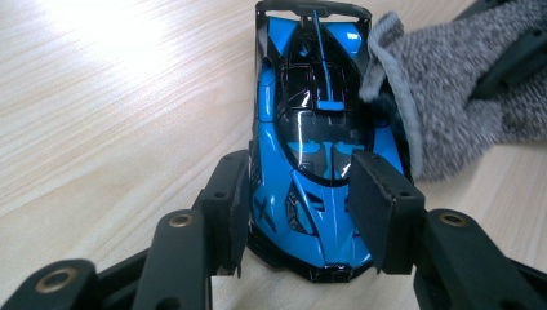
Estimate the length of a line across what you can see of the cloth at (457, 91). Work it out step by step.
Real span ≈ 6.6 cm
Opposite edges: (450, 22), (465, 165)
Span in pixels = sqrt((465 - 450)^2 + (165 - 22)^2) = 144 px
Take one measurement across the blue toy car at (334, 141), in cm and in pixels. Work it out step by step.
Real span ≈ 5.5 cm
Opposite edges: (253, 140), (395, 142)
Span in pixels = sqrt((395 - 253)^2 + (142 - 140)^2) = 142 px
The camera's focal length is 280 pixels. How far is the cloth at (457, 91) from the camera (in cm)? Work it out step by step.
Depth = focal length * real span / span in pixels = 280 * 6.6 / 144 = 12.8 cm
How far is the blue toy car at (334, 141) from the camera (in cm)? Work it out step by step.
Depth = focal length * real span / span in pixels = 280 * 5.5 / 142 = 10.8 cm
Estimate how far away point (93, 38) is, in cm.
18.7
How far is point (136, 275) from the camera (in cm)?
6.2
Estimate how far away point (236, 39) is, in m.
0.196
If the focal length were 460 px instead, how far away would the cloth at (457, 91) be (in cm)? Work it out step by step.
Depth = focal length * real span / span in pixels = 460 * 6.6 / 144 = 21.1 cm
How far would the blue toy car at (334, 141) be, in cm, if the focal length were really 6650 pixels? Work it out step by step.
Depth = focal length * real span / span in pixels = 6650 * 5.5 / 142 = 257.6 cm
